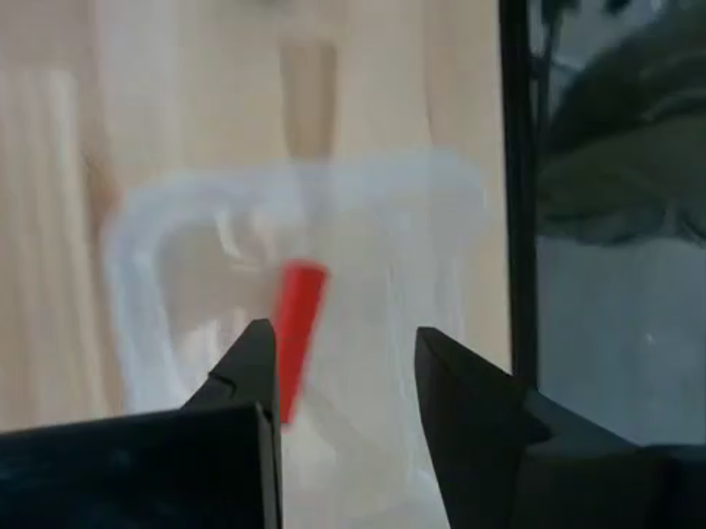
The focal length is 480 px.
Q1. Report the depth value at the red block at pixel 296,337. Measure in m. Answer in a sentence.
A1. The distance from the camera to the red block at pixel 296,337 is 0.225 m.

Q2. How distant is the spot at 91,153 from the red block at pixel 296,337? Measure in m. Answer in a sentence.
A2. distance from the red block at pixel 296,337 to the spot at 91,153 is roughly 0.126 m

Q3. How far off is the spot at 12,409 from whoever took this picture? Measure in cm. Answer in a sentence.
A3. The depth of the spot at 12,409 is 20.6 cm.

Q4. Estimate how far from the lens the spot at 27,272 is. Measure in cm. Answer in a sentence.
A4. Seen from the camera, the spot at 27,272 lies at a depth of 20.6 cm.

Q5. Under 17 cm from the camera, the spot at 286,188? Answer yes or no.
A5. no

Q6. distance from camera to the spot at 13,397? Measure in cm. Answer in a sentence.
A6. Relative to the camera, the spot at 13,397 sits at a depth of 20.6 cm.

